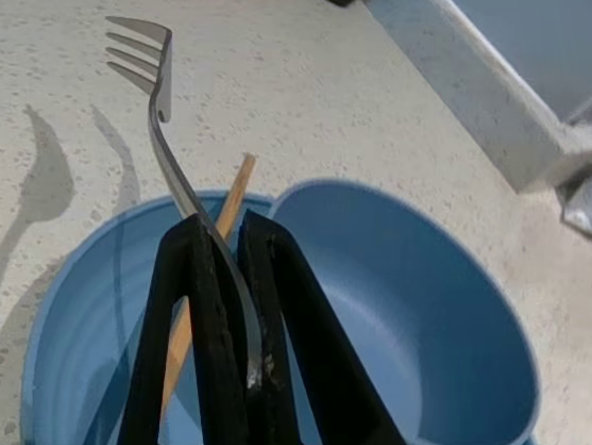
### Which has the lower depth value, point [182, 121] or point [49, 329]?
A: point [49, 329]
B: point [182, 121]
A

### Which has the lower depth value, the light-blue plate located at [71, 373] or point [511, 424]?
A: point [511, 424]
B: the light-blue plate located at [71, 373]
B

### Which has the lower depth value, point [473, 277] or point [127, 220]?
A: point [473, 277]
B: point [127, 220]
B

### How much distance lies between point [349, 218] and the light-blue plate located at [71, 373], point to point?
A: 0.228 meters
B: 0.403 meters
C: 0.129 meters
C

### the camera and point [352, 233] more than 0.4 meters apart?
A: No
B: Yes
A

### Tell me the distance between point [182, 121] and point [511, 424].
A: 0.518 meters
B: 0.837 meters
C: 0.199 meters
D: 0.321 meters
C

